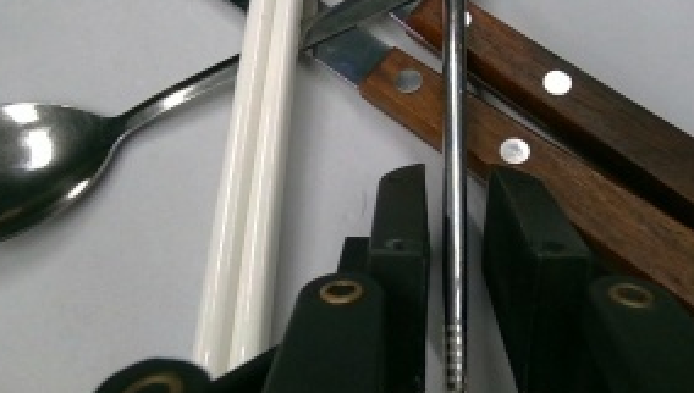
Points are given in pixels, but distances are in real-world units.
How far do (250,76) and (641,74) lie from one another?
0.287ft

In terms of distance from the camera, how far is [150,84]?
0.438ft

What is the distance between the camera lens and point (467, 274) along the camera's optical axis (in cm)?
9.1

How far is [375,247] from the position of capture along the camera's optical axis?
0.238 ft

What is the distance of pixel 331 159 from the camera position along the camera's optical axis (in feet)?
0.392

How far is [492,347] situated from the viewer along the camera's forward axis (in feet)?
0.308

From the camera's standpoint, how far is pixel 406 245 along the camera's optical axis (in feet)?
0.237

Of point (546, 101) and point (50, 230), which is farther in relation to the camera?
point (50, 230)

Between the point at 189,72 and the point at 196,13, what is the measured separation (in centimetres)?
1.7

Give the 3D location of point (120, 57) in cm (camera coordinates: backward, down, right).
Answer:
(-13.8, -3.5, -5.6)

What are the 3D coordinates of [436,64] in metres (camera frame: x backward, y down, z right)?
(-0.119, -0.030, 0.020)

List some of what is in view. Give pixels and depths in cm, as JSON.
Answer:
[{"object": "white chopsticks", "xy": [262, 120], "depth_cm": 11.4}, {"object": "metal chopstick", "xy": [453, 59], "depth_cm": 10.8}]

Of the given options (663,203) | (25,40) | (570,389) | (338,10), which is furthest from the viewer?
(25,40)

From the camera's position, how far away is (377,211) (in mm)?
82

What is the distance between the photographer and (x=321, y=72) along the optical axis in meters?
0.127

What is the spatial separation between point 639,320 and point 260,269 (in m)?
0.069

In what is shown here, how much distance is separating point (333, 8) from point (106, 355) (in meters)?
0.090

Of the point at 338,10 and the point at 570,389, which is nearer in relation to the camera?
the point at 570,389
